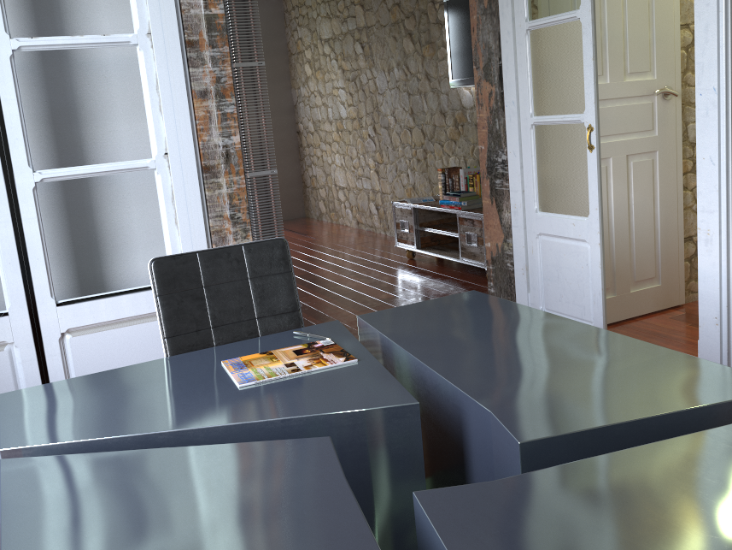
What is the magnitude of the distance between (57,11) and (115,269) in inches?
39.2

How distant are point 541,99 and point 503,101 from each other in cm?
30

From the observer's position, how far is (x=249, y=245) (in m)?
2.32

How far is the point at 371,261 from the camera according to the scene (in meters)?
6.60

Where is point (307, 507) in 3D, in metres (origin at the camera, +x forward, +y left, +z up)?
(1.23, 0.09, -0.37)

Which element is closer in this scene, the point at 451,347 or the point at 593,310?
the point at 451,347

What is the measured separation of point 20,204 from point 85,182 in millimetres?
432

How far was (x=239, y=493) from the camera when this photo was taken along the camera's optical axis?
4.27 feet

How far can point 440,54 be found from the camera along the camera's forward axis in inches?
251

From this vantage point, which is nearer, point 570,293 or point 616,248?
point 570,293

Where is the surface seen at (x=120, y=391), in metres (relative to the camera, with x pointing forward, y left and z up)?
(1.88, 0.60, -0.28)

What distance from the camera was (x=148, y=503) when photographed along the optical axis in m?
1.30

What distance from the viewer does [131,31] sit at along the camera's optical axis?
2.92 meters

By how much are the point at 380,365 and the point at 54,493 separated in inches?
31.3

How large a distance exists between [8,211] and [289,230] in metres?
6.50

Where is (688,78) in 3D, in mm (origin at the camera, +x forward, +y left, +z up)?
(4194, -1810, 1104)

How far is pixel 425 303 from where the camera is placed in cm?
242

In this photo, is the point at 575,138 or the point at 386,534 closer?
the point at 386,534

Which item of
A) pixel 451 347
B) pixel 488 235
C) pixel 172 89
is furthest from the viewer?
pixel 488 235

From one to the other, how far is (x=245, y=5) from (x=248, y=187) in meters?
0.66

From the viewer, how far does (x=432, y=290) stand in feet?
17.6

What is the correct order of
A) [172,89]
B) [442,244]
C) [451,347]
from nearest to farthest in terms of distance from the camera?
[451,347], [172,89], [442,244]

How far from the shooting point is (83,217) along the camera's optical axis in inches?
116
